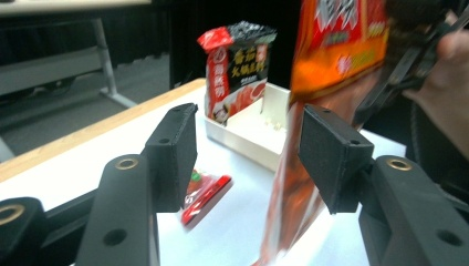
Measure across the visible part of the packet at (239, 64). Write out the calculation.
Real size ≈ 15.4 cm
Edge pixels: (235, 24), (244, 108)
Size in the image = √((244 - 235)² + (108 - 24)²) = 84 px
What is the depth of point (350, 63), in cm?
16.4
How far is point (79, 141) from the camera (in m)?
0.457
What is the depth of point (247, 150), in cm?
42.7
